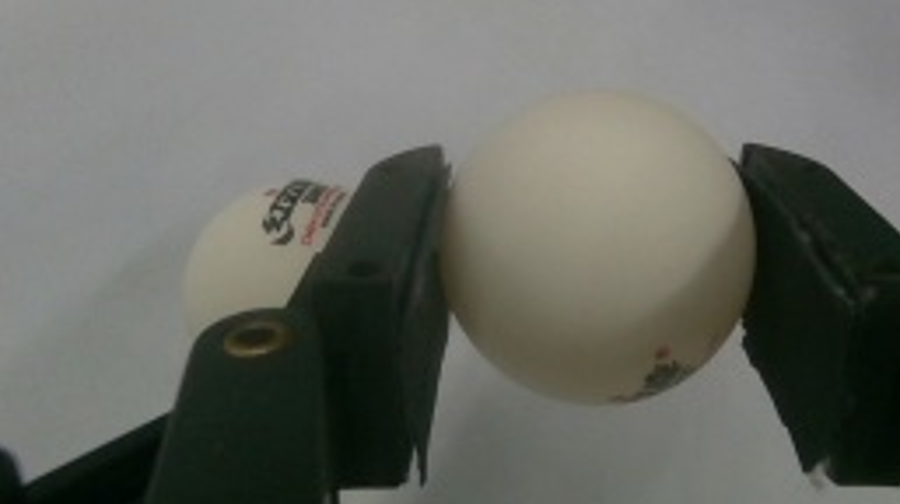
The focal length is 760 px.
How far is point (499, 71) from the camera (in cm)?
20.4
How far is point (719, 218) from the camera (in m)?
0.07
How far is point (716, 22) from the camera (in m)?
0.24
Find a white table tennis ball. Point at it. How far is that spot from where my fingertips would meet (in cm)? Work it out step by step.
Where the fingertips would meet: at (587, 204), depth ≈ 11.2 cm
White table tennis ball: at (600, 250), depth ≈ 6.9 cm
Ahead = object depth − fingertip depth = 6.9 − 11.2 = -4.3 cm
Right of the fingertips ≈ -0.3 cm
Down from the fingertips ≈ 0.2 cm
Straight-line distance = √(ahead² + right² + down²) = √((-4.3)² + (-0.3)² + 0.2²) = 4.3 cm
